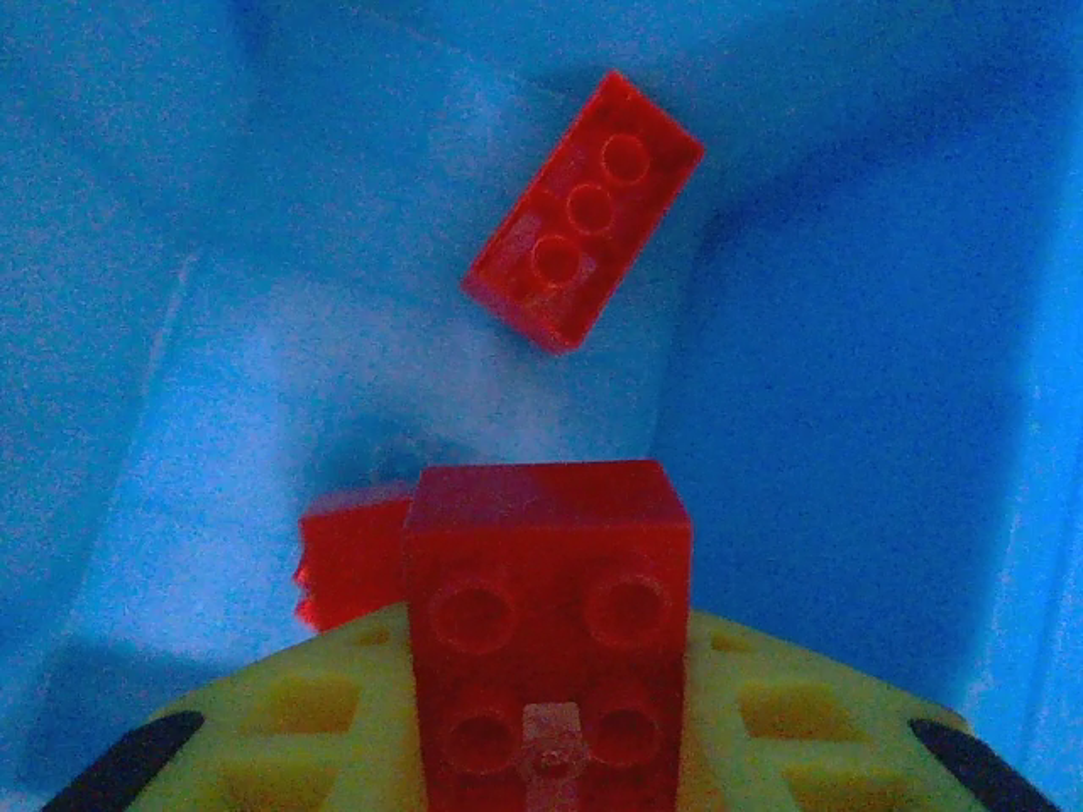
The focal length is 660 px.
### Determine whether the red lego located at column 566, row 246 is wider than 50 millimetres.
(a) Yes
(b) No
(b)

### How big is the red lego located at column 566, row 246 along its longest side?
(a) 119 millimetres
(b) 66 millimetres
(b)

